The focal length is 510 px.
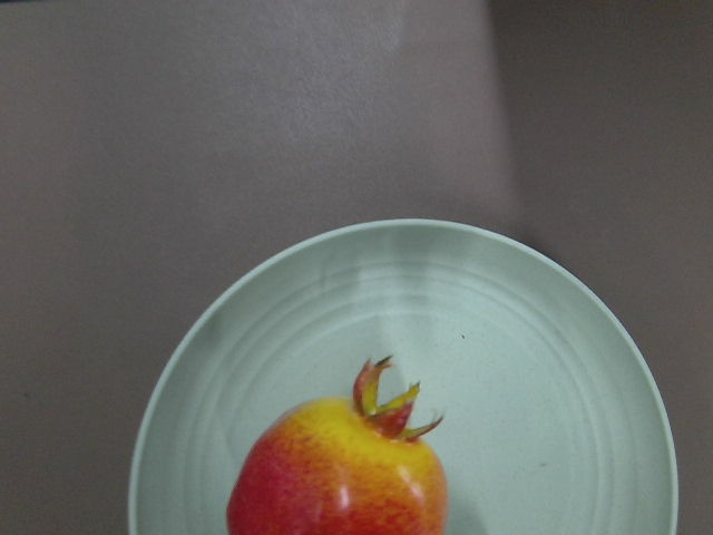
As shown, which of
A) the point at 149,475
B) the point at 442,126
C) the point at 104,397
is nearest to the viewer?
the point at 149,475

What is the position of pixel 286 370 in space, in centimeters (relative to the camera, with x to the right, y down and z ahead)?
(-3.1, 4.7, 22.9)

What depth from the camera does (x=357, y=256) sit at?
0.23 meters

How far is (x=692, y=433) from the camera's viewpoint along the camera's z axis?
0.26 m

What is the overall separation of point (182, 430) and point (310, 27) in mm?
190

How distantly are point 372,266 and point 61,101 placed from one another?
157 mm

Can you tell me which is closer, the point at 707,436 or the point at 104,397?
the point at 104,397

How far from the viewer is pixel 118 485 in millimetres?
224

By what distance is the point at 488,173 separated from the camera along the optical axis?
0.818 ft

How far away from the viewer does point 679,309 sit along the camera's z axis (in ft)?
0.84

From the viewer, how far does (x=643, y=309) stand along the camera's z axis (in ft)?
0.84

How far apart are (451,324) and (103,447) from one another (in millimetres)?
164

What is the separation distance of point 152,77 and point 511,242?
0.18 meters

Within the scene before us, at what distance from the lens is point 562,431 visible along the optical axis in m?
0.24

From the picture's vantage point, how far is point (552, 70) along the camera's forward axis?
0.26 m

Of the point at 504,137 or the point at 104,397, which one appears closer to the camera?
the point at 104,397

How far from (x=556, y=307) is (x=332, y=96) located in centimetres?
14.2

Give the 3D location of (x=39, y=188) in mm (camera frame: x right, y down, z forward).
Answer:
(-140, -34, 226)

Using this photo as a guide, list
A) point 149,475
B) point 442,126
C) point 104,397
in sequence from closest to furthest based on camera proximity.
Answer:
point 149,475 → point 104,397 → point 442,126

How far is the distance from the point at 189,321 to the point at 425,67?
0.535 feet

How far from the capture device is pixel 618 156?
0.845 ft

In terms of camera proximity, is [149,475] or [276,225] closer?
[149,475]

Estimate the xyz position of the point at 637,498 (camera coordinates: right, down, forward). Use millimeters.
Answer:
(126, 104, 229)
